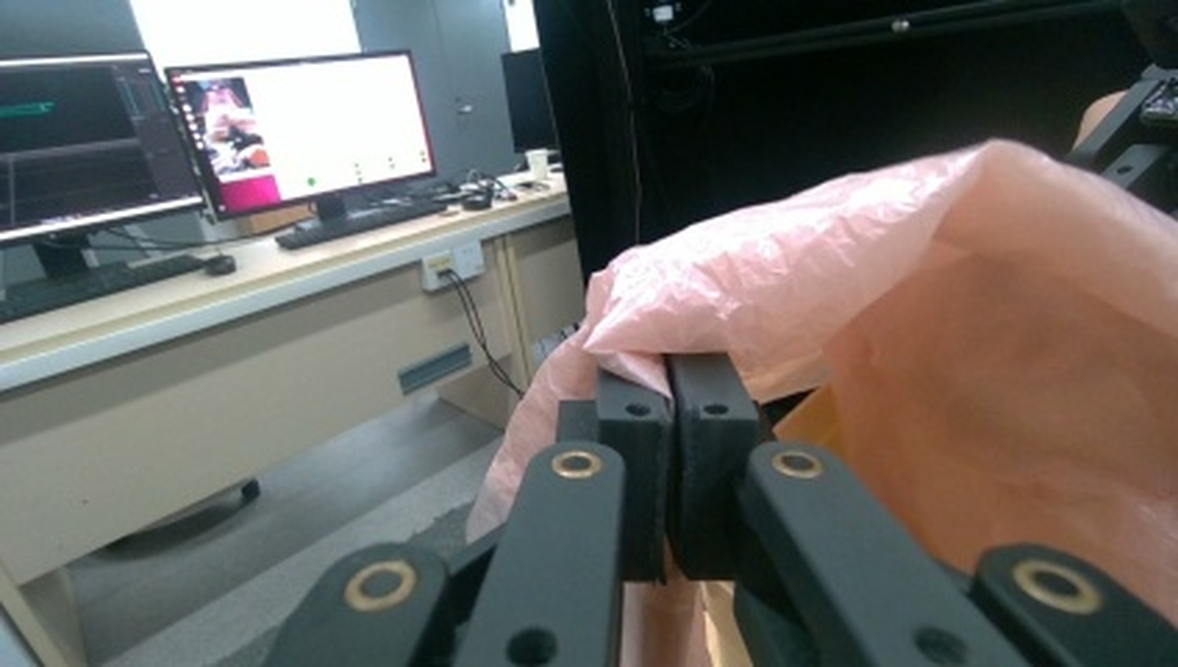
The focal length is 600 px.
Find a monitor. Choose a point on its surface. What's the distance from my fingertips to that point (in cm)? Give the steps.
Where the fingertips would meet: at (647, 368), depth ≈ 11.2 cm
Monitor: at (304, 126), depth ≈ 154.2 cm
Ahead = object depth - fingertip depth = 154.2 - 11.2 = 143.0 cm
Right of the fingertips ≈ -74.6 cm
Down from the fingertips ≈ -53.7 cm
Straight-line distance = sqrt(ahead^2 + right^2 + down^2) = sqrt(143.0^2 + (-74.6)^2 + (-53.7)^2) = 170.0 cm
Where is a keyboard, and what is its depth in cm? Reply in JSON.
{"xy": [373, 218], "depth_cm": 160.1}
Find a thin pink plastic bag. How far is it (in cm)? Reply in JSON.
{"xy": [951, 284], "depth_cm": 14.0}
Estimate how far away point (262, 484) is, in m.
1.821
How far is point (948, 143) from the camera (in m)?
1.090
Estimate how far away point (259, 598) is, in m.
1.390
